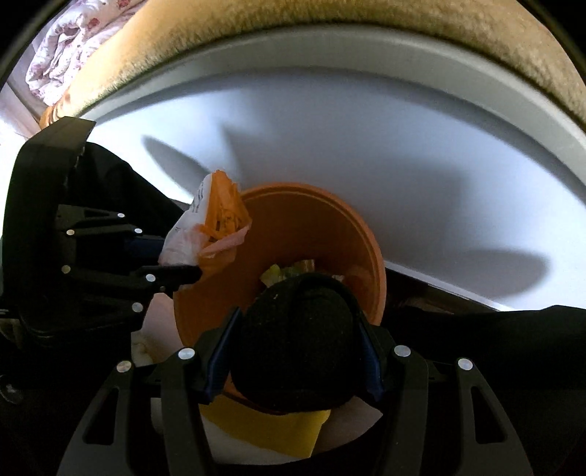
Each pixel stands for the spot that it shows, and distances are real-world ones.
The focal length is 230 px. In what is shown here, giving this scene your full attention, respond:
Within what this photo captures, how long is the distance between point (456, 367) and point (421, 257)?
256 millimetres

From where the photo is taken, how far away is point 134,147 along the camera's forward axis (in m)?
0.300

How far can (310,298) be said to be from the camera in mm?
96

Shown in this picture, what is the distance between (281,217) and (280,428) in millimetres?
299

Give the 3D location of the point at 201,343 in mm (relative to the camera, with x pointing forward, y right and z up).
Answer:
(84, -39, -38)

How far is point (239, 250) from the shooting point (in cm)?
33.5

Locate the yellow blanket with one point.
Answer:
(256,26)

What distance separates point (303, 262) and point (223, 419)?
0.301 meters

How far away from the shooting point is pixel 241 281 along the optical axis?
37.9 centimetres

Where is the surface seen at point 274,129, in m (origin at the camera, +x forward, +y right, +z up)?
(0.178, -0.018, 0.110)

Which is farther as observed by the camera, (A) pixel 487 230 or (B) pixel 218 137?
(B) pixel 218 137

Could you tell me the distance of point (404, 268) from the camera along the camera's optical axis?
34.6 cm

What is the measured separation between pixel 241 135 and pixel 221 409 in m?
0.326

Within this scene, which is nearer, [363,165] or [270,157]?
[363,165]

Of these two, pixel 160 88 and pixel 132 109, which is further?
pixel 132 109

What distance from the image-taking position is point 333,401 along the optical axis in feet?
0.268

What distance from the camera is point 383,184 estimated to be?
189mm

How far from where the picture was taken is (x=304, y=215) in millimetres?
291
